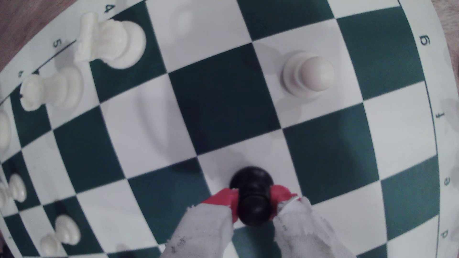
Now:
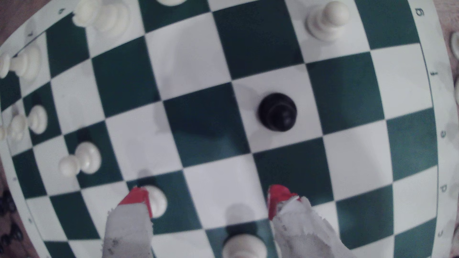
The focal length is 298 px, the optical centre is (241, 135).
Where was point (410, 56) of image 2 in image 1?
[412, 99]
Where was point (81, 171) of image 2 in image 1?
[63, 243]
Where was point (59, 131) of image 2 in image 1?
[38, 201]
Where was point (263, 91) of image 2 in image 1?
[235, 165]
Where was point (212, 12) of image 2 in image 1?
[168, 74]
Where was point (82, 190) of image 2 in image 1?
[69, 256]
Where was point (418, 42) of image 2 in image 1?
[422, 80]
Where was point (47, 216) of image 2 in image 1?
out of view
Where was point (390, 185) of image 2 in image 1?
[384, 245]
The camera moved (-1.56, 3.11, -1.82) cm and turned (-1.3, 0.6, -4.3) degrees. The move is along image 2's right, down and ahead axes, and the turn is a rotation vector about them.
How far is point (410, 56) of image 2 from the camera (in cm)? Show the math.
Same point in image 1: (412, 99)
Lens distortion: too large to triangulate
Depth by eye ≈ 13.3 cm
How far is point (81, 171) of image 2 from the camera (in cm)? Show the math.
Same point in image 1: (63, 243)
Lens distortion: too large to triangulate
Depth by eye ≈ 15.7 cm
